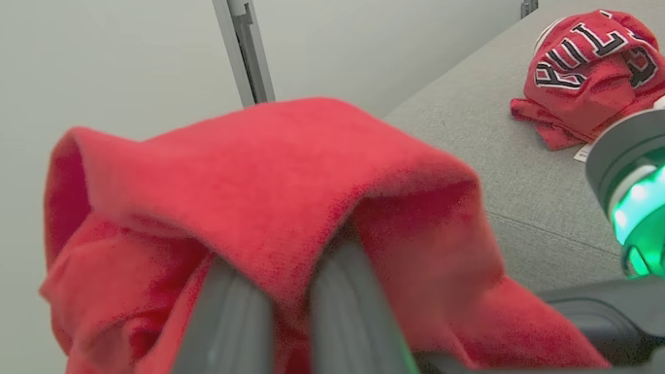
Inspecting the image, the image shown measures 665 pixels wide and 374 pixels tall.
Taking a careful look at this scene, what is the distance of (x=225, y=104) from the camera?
29.09 inches

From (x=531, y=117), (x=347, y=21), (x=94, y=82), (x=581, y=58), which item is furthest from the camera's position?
(x=347, y=21)

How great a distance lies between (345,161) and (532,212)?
396mm

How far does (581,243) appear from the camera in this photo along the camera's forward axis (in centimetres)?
40.9

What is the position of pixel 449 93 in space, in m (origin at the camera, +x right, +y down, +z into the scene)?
(0.159, -0.127, 0.642)

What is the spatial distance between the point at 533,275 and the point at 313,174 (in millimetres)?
399

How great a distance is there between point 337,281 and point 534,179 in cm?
43.0

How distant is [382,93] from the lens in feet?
3.41

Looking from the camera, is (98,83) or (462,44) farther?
(462,44)

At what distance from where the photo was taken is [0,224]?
1.760 feet

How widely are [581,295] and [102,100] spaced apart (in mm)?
606

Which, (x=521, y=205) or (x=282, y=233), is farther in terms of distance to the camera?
(x=521, y=205)

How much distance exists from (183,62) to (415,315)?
640mm

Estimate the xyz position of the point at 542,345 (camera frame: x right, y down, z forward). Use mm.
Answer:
(44, 33, 107)

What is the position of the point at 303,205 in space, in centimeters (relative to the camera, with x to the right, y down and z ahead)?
(-0.5, 0.3, 7.9)

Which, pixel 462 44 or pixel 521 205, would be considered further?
pixel 462 44

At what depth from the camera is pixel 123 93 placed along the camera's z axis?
1.991 feet

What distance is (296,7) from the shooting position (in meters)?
0.80

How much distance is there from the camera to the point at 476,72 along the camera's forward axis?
673 mm

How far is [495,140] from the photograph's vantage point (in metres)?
0.52

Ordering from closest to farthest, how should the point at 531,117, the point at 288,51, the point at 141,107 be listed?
the point at 531,117 < the point at 141,107 < the point at 288,51

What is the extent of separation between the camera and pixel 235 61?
734 millimetres

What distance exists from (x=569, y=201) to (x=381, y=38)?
2.141 feet
